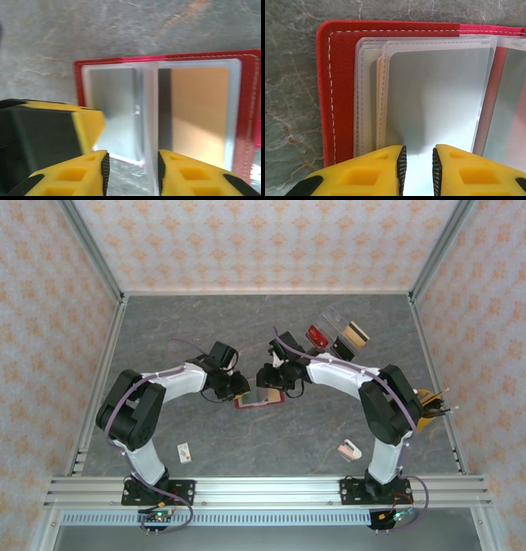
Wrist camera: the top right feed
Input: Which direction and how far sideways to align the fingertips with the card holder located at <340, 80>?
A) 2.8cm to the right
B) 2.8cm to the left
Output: B)
